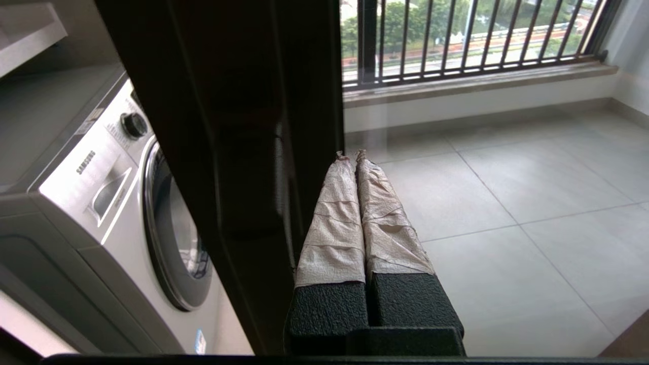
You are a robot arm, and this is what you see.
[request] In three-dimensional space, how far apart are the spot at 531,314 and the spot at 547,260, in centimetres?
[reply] 31.6 cm
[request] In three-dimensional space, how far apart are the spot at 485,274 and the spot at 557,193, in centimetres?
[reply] 75.4 cm
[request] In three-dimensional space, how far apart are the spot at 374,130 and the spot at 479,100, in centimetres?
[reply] 74.5 cm
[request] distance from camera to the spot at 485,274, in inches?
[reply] 57.5 in
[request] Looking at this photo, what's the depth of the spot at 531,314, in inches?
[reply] 51.7 in
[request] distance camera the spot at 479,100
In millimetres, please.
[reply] 2193 mm
